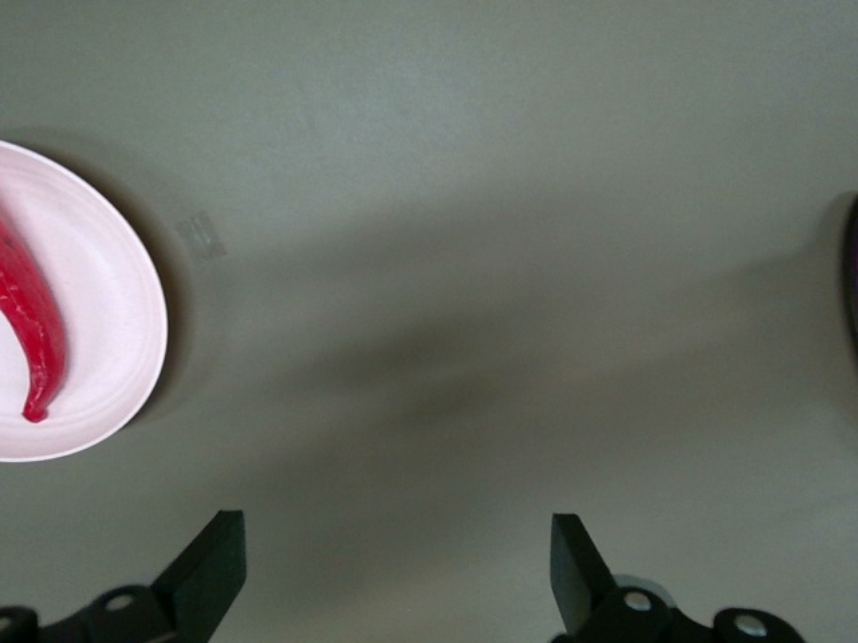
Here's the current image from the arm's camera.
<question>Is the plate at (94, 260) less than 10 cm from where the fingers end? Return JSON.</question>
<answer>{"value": false}</answer>
